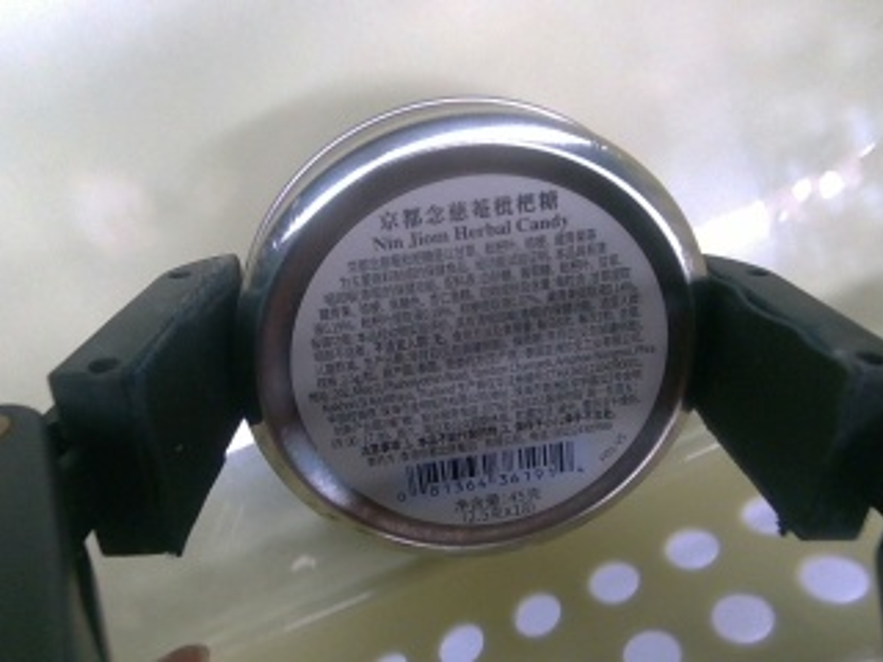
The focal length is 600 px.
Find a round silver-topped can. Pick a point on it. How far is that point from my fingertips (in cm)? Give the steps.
Where the fingertips would meet: at (460, 305), depth ≈ 10.8 cm
Round silver-topped can: at (475, 268), depth ≈ 8.9 cm
Ahead = object depth - fingertip depth = 8.9 - 10.8 = -1.9 cm
Right of the fingertips ≈ 0.2 cm
Down from the fingertips ≈ -0.5 cm
Straight-line distance = √(ahead² + right² + down²) = √((-1.9)² + 0.2² + (-0.5)²) = 2.0 cm
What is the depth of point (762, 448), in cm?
8.8
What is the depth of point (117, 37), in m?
0.109
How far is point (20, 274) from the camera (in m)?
0.121
